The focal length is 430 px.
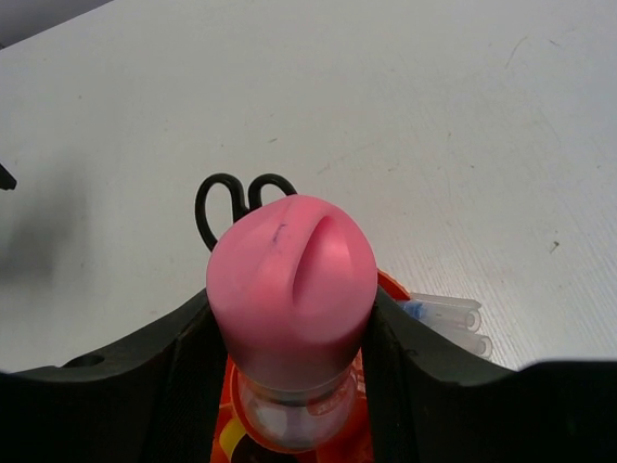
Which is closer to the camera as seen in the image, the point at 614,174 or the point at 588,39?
the point at 614,174

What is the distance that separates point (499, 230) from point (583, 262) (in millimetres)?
61

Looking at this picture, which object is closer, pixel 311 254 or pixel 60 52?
pixel 311 254

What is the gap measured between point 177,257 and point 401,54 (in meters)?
0.29

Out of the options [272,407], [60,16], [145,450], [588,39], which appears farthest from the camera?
[60,16]

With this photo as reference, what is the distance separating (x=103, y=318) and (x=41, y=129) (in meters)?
0.27

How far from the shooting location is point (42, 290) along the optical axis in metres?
0.41

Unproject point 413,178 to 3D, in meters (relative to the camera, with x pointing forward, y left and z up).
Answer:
(0.360, -0.089, 0.045)

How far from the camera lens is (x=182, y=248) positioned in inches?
15.37

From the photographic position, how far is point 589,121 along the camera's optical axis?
340mm

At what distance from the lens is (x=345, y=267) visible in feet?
0.35

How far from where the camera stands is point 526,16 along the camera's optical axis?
15.58 inches

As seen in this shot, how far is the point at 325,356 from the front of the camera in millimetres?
106

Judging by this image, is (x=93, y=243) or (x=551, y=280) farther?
(x=93, y=243)

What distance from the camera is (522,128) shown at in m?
0.35

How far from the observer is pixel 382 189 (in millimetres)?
364

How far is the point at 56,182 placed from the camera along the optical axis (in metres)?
0.47

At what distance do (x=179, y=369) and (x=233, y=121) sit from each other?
380mm

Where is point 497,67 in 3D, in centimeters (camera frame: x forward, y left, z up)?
(38.2, -17.1, 14.8)

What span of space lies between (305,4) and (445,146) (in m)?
0.25

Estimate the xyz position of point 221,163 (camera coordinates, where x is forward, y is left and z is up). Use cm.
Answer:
(41.9, 8.5, 6.7)

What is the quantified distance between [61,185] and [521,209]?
0.46 meters

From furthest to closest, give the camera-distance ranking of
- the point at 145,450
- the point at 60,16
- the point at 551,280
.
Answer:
1. the point at 60,16
2. the point at 551,280
3. the point at 145,450
